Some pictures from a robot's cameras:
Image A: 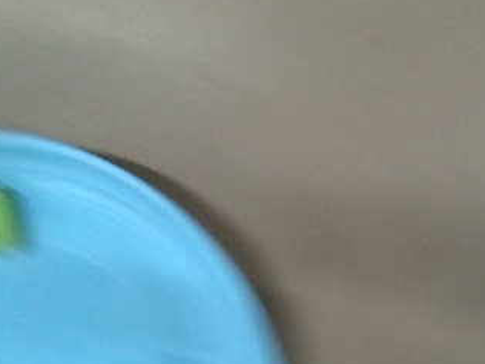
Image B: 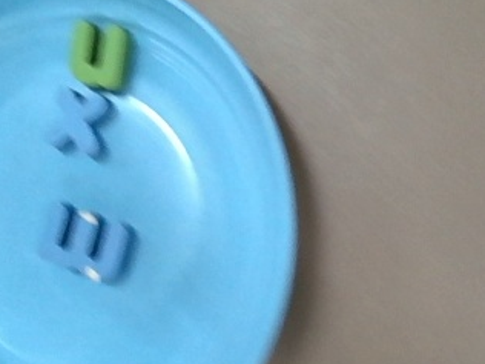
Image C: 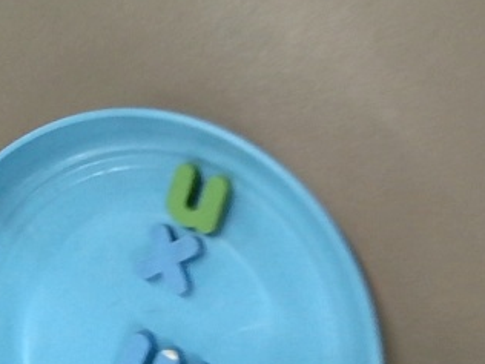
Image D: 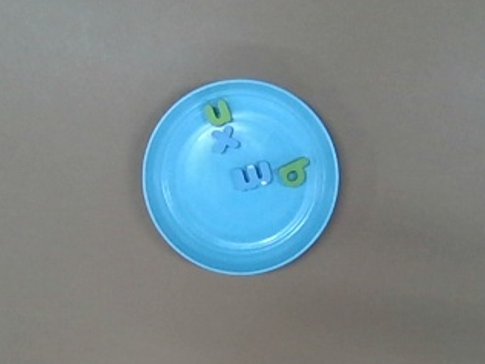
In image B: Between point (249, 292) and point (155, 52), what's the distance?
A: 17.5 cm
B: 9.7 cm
B
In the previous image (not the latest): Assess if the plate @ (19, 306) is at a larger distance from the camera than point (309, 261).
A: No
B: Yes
B
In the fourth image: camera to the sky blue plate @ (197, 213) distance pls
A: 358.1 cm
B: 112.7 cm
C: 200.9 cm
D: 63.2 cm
D
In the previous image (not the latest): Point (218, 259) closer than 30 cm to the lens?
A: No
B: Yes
B
